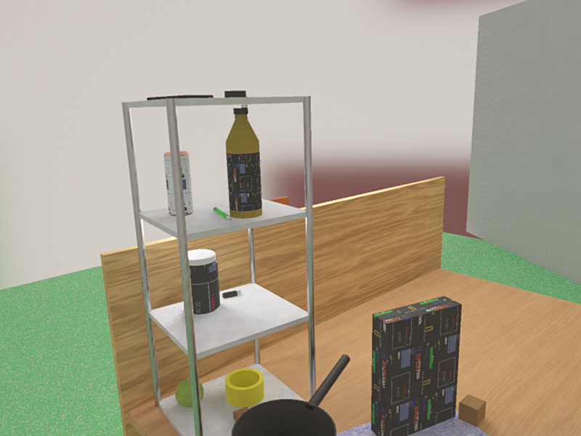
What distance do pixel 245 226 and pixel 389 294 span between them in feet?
3.388

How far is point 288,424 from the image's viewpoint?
100.2 cm

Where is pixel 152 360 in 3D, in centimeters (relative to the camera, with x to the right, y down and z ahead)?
(-33.4, 34.2, 113.5)

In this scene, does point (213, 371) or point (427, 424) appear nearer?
point (427, 424)

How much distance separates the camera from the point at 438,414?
106.7cm

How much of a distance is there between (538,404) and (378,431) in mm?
416

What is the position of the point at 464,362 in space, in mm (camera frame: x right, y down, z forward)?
(488, 406, 1320)

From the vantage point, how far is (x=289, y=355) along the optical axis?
1387mm

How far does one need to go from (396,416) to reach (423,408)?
74mm

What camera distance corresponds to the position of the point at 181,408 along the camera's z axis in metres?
1.137

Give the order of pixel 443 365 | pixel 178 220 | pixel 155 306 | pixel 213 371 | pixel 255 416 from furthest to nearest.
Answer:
pixel 213 371 > pixel 155 306 > pixel 443 365 > pixel 255 416 > pixel 178 220

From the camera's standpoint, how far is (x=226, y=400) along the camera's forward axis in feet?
3.808

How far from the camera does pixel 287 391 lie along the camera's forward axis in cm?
119.4

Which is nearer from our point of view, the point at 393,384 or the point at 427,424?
the point at 393,384

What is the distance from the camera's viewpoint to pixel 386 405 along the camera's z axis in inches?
39.03

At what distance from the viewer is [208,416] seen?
1.107 metres

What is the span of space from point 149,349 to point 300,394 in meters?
0.394
